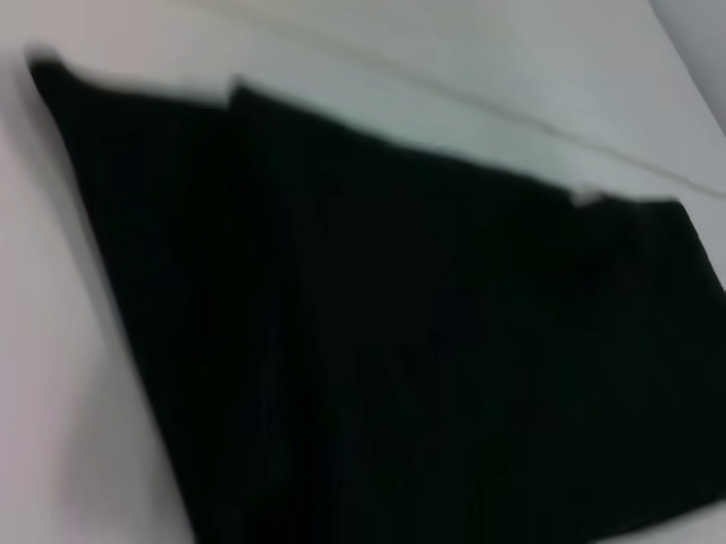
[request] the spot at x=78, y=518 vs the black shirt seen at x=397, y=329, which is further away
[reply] the black shirt seen at x=397, y=329
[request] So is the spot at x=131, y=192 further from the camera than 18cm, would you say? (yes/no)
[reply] yes
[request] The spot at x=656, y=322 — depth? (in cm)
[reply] 44.9cm
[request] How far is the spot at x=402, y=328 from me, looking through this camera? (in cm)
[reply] 29.8cm
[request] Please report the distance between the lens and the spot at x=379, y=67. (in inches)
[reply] 16.3in
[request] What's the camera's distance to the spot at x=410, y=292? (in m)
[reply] 0.314m
